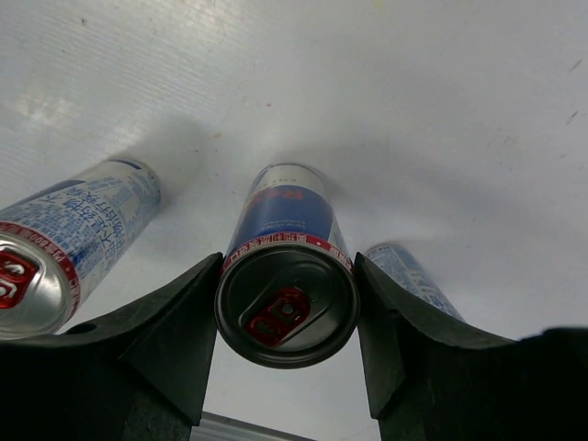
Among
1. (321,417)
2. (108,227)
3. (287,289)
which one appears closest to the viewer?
(287,289)

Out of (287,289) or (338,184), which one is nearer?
(287,289)

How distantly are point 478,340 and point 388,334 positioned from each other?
2.5cm

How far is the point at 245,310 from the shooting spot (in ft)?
0.406

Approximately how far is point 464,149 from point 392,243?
0.294 feet

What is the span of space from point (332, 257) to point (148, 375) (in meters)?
0.066

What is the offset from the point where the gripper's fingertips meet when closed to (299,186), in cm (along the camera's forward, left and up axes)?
(4.3, -0.4, 3.6)

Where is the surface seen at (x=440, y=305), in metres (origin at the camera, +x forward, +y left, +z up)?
(0.218, -0.085, -0.053)

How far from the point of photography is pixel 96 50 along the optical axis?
0.741 ft

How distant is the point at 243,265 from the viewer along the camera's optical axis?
0.396ft

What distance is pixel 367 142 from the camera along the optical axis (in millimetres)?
262

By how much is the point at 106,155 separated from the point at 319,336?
0.206m

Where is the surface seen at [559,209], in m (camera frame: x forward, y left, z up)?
(0.295, -0.213, 0.007)

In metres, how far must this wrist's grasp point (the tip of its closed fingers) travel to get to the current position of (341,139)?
0.138

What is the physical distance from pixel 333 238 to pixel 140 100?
0.177m

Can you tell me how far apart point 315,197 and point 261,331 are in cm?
8.0

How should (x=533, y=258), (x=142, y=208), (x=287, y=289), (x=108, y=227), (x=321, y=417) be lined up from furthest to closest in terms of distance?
(x=321, y=417)
(x=533, y=258)
(x=142, y=208)
(x=108, y=227)
(x=287, y=289)

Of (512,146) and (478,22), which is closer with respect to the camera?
(478,22)

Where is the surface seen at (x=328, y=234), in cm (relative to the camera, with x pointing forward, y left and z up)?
(13.9, -1.1, -0.6)

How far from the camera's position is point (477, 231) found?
0.295 m

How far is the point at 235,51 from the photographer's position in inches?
9.17

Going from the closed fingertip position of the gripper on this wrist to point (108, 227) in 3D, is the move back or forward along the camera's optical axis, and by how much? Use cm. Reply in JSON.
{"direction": "forward", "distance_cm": 2.9}

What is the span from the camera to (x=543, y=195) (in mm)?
289

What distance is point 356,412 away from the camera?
359 millimetres

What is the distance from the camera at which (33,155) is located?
0.805ft

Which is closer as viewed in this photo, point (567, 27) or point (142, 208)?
point (142, 208)

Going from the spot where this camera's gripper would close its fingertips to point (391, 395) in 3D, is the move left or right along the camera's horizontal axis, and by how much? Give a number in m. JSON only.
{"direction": "right", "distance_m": 0.026}
